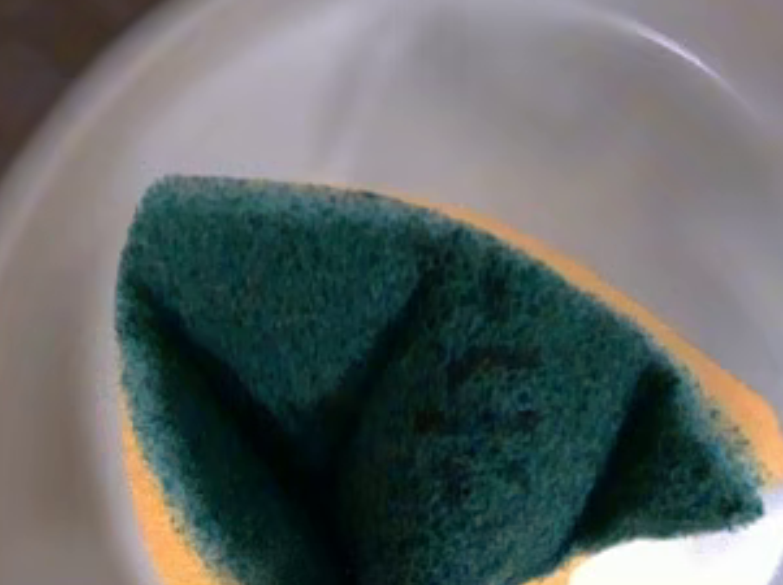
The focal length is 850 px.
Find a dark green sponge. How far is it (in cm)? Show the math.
Position in the image: (420, 427)
Endpoints: (189, 532), (560, 278)
Span in pixels = sqrt((560 - 189)**2 + (532 - 278)**2) = 450 px
Actual span ~ 4.5 cm
Depth = focal length * actual span / span in pixels = 850 * 4.5 / 450 = 8.5 cm
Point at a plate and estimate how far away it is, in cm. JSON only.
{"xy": [552, 68], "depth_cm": 15.7}
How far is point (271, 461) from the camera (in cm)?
8.7
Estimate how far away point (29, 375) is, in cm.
14.9
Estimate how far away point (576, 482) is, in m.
0.09
